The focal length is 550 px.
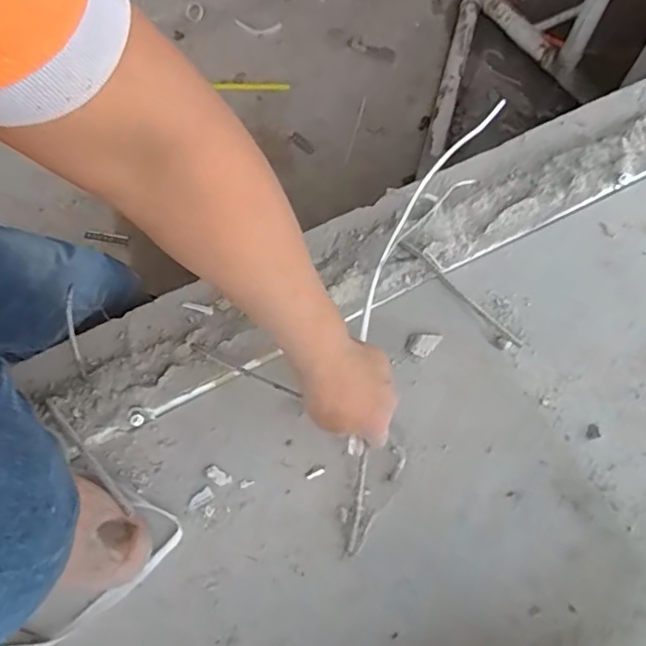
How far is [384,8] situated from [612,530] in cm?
160.5

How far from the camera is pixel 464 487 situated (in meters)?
0.56

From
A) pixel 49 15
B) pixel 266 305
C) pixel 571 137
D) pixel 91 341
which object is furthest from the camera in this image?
pixel 571 137

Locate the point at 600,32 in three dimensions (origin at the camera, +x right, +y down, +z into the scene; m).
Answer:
(0.771, -0.807, 1.536)

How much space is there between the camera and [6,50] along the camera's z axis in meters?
0.19

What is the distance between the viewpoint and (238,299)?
0.37 metres

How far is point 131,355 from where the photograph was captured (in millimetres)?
627

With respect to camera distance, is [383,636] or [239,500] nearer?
[383,636]

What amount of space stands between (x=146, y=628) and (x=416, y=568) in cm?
26.1

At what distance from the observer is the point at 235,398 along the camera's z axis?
597 mm

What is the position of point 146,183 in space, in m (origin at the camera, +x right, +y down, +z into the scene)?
(-0.091, -0.072, 0.286)

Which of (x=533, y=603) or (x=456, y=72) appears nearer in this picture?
(x=533, y=603)

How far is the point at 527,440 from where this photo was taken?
1.879ft

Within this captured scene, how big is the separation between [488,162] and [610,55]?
110.8 cm

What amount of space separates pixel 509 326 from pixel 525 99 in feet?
3.59

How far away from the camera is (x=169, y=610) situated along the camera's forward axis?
1.728 feet

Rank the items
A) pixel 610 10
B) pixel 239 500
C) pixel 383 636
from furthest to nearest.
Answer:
pixel 610 10
pixel 239 500
pixel 383 636

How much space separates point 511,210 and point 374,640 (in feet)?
1.65

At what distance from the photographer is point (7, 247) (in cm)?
58.4

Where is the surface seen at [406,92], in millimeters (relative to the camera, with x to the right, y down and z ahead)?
(227, -627, 1499)

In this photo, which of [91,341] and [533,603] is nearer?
[533,603]

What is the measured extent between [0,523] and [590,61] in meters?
1.81

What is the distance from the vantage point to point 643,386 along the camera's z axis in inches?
23.10
